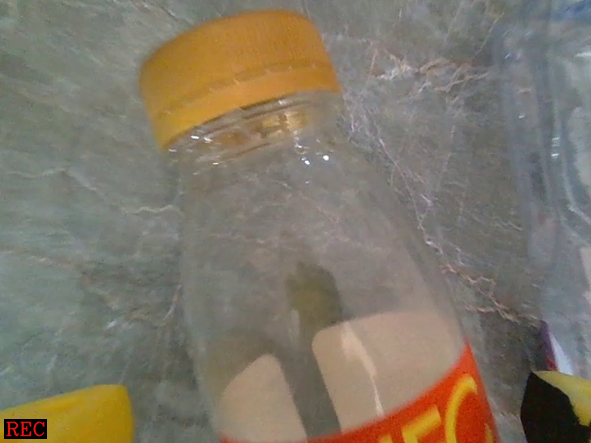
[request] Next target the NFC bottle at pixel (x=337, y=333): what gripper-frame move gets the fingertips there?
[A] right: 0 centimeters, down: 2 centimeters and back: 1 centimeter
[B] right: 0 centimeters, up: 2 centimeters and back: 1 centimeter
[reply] B
